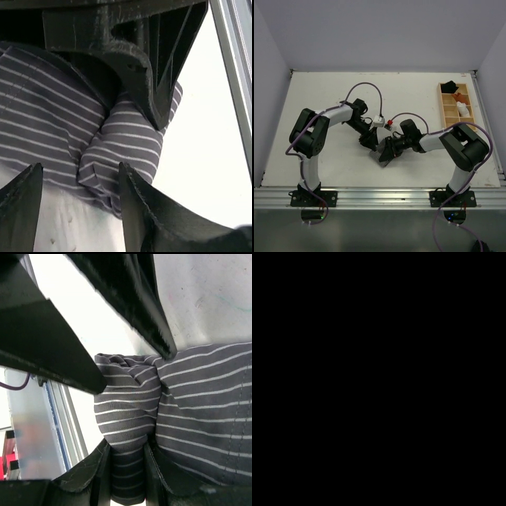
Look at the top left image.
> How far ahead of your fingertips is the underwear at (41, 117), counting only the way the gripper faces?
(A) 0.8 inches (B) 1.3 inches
B
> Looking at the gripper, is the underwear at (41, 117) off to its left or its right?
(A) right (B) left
B
